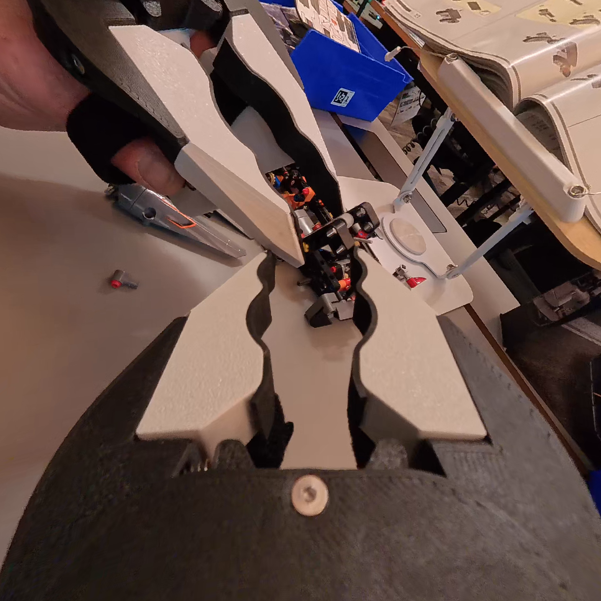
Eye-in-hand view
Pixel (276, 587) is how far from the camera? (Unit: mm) 43 mm.
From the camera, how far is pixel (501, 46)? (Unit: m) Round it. 0.27 m.
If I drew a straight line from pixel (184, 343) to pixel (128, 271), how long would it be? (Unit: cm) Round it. 16 cm.
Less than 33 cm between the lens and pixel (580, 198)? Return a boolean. True
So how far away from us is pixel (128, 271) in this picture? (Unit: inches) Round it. 8 in.
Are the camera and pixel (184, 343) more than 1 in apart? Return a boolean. True
